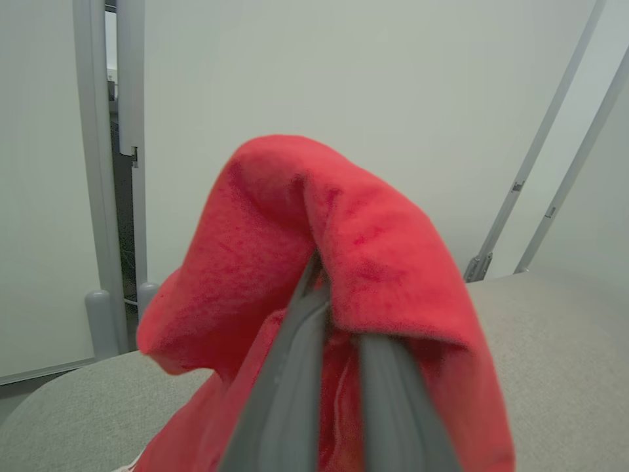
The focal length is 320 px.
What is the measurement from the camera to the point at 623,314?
2.051ft

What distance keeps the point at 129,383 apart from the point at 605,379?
24.47 inches

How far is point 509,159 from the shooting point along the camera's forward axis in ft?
2.65

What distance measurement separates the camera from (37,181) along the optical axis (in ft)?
1.47

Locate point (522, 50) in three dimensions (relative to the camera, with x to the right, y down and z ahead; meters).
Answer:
(0.449, -0.404, 0.638)

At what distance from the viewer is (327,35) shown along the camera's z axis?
487mm

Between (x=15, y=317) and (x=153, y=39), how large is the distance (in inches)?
18.64

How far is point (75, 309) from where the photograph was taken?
560 mm

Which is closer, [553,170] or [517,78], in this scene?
[517,78]

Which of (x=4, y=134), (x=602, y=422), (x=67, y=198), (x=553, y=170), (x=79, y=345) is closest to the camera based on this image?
(x=602, y=422)

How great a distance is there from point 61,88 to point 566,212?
111.1 cm

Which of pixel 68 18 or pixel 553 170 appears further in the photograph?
pixel 553 170

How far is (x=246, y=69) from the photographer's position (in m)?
0.47

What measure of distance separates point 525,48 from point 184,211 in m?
0.77

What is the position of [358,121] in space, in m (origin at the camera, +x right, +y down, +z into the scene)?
(0.081, -0.211, 0.583)

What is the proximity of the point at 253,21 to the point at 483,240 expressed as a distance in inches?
33.84

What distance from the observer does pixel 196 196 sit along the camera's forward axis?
1.792 ft

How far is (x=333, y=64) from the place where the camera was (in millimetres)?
513

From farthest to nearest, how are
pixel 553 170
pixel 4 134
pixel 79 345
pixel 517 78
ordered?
pixel 553 170 → pixel 517 78 → pixel 79 345 → pixel 4 134

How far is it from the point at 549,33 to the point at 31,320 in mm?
1144

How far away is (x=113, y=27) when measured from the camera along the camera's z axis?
40.0cm

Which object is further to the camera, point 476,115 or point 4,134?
point 476,115

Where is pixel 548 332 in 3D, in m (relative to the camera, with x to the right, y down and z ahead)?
(0.396, 0.163, 0.502)
